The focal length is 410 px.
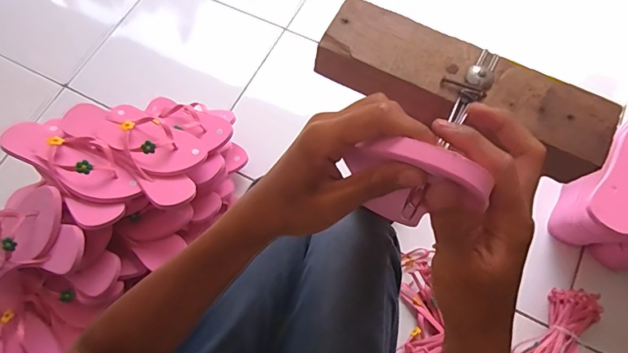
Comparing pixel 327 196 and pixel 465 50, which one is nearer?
pixel 327 196

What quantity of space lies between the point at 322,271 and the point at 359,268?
4.6 centimetres

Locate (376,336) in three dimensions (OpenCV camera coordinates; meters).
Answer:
(0.069, 0.181, 0.463)

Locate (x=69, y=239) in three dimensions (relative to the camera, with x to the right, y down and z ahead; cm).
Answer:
(-36.7, 9.5, 58.0)

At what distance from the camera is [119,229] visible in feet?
2.124

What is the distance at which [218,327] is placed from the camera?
47.2cm

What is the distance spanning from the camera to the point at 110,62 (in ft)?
3.259

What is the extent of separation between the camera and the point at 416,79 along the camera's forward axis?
306 mm

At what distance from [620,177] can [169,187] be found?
27.48 inches

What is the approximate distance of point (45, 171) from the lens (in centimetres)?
60.2

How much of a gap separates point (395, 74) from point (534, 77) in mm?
100

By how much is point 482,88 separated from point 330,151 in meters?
0.129

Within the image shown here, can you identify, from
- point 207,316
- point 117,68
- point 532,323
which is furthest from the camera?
point 117,68

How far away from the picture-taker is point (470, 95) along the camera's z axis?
0.298 meters

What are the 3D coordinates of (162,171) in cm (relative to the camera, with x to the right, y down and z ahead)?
(-24.7, -0.8, 64.4)

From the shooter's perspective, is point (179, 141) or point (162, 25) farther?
point (162, 25)

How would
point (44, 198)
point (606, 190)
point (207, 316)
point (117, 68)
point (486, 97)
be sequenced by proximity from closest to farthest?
1. point (486, 97)
2. point (207, 316)
3. point (44, 198)
4. point (606, 190)
5. point (117, 68)

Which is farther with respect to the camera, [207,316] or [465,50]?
[207,316]

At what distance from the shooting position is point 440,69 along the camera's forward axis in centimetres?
31.0

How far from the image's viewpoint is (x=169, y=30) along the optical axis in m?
1.110

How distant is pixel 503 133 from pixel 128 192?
542mm

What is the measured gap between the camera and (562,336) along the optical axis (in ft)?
2.382

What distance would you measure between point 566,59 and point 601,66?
93 millimetres
